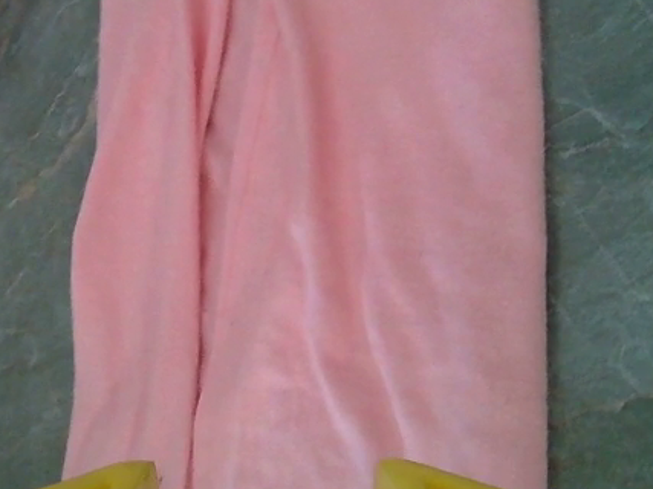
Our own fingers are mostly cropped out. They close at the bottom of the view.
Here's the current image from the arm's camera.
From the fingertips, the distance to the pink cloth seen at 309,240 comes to 122 mm.
